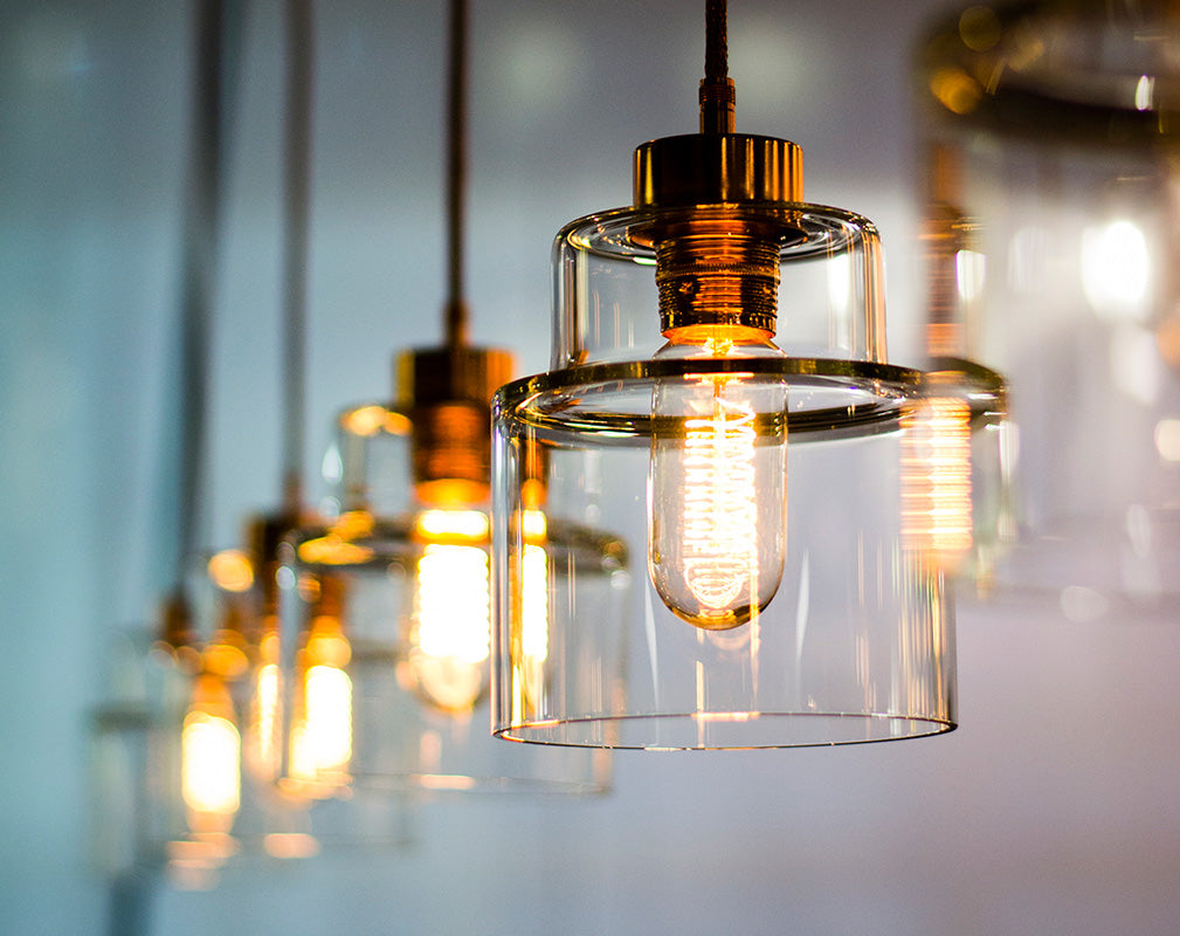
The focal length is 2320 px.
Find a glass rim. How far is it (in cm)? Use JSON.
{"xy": [694, 715], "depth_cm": 76.8}
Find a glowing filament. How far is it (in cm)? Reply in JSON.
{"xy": [718, 506], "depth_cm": 75.3}
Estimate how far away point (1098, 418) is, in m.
0.983
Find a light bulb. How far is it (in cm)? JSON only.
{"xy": [716, 482], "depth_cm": 75.5}
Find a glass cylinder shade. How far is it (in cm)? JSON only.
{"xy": [715, 516], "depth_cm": 75.2}
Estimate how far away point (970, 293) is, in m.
0.999
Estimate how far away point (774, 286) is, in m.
0.767
